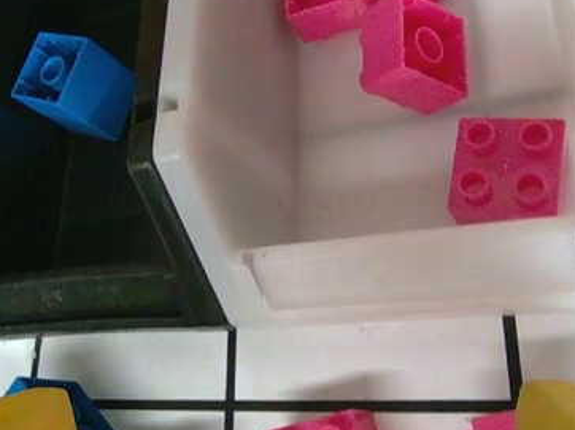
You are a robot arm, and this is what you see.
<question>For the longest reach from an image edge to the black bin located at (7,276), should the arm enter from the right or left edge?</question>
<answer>Right.</answer>
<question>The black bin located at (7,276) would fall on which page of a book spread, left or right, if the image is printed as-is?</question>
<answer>Left.</answer>
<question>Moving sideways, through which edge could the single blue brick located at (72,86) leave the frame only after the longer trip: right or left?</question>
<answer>Right.</answer>
